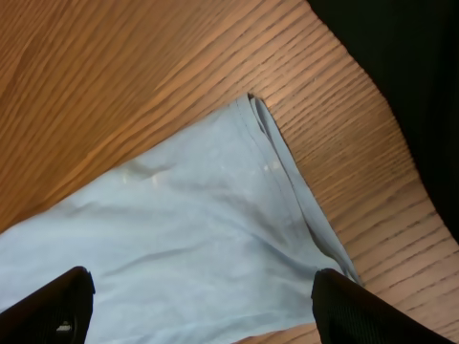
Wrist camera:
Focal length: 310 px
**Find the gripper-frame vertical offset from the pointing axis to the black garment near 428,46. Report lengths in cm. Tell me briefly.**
It's 6 cm up in the gripper's frame.

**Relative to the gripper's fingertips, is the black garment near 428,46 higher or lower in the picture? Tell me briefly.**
In the picture, the black garment near 428,46 appears higher than the gripper's fingertips.

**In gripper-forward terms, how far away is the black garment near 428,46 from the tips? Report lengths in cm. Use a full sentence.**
For the fingertips to be even with the black garment near 428,46, the arm must advance 13 cm.

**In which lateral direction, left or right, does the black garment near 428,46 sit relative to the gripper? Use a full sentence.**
In this image, the black garment near 428,46 sits on the gripper's right.

